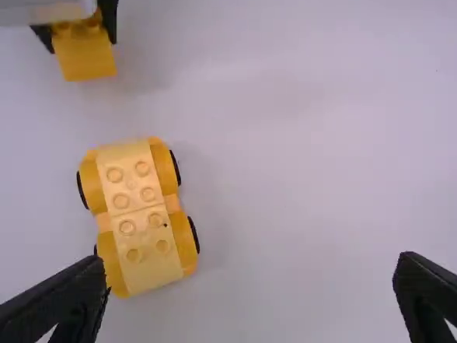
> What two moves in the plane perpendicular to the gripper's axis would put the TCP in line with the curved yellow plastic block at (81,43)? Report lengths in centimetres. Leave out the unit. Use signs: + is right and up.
(-10.5, 5.6)
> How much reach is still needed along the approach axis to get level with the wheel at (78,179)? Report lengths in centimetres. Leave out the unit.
9.1
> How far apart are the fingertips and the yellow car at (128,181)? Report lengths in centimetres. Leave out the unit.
11.3
